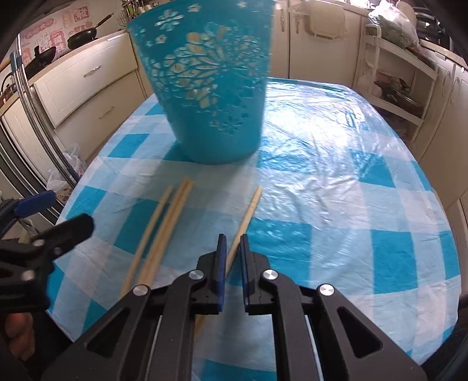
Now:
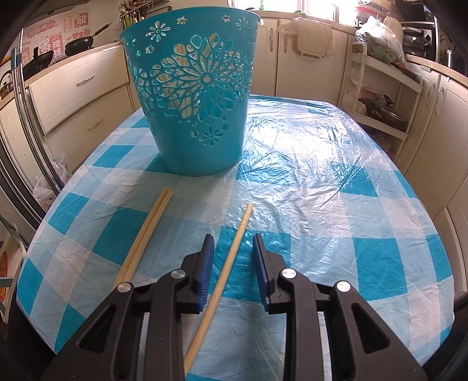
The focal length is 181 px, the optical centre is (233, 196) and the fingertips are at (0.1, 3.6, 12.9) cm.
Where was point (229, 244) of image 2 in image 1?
[252, 235]
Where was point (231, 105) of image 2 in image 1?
[250, 93]
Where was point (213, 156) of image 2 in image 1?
[233, 144]
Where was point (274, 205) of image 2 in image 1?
[296, 195]
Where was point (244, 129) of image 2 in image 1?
[263, 115]
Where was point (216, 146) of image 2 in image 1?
[236, 135]
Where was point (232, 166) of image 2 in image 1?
[252, 154]
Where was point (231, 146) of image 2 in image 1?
[251, 134]
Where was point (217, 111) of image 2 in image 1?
[236, 99]
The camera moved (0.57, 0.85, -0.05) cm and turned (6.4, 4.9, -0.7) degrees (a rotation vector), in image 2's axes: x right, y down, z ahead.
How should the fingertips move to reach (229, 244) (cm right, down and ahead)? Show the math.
Match in image 1: (252, 235)
Lens distortion: small
Corrected for the turn = (252, 235) rotated by (-6.4, -4.9, 0.7) degrees = (236, 257)
Parallax in y = 257 - 244 = 13 px
Pixels from centre = 257 - 196 = 61 px
Depth = (focal length * move down - pixels from centre * move ahead) / parallax = (181 * 0.85 - 61 * (-0.05)) / 13 = (153.85 - (-3.05)) / 13 = 156.9 / 13 = 12.1 cm
Right of the camera = (x - centre x) * depth / focal length = (229 - 233) * 12.1 / 181 = -0.3 cm
Down from the camera = (y - centre y) * depth / focal length = (244 - 196) * 12.1 / 181 = 3.2 cm
From the fingertips = (right, down, depth) - fingertips = (-0.3, 3.2, 12.1) - (0.1, 3.6, 12.9) = (-0.4, -0.4, -0.8) cm
Between the fingers? yes
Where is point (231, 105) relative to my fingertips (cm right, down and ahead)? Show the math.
Match in image 1: (250, 93)
Lens distortion: too large to triangulate
Depth by eye: about 14.1 cm
Right of the camera: about -0.2 cm
Down from the camera: about -7.9 cm
From the fingertips = (right, down, depth) - fingertips = (-0.2, -7.9, 14.1) - (0.1, 3.6, 12.9) = (-0.3, -11.5, 1.2) cm
Between the fingers? no
